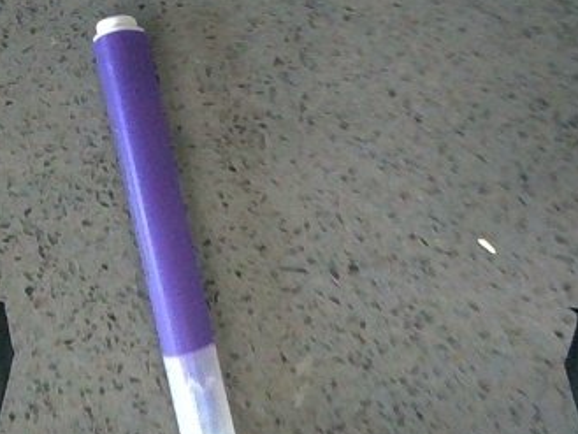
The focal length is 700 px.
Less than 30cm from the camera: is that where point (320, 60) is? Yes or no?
Yes

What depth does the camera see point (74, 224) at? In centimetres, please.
20cm

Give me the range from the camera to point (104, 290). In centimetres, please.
20cm

